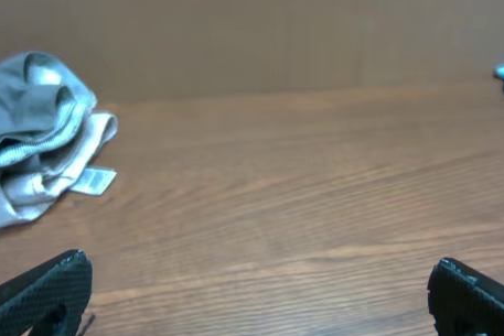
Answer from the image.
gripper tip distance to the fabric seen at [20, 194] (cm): 33
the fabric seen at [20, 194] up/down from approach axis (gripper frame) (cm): down 12
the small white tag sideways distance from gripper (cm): left 19
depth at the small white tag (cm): 40
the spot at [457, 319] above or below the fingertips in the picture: below
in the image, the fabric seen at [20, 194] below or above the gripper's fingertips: above
